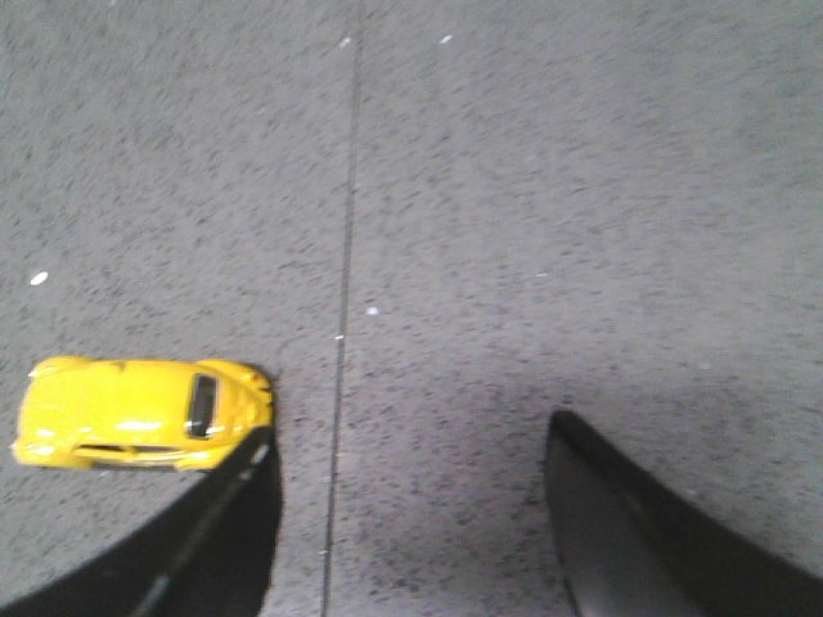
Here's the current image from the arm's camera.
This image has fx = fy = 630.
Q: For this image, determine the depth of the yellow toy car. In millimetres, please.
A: The yellow toy car sits about 252 millimeters away.
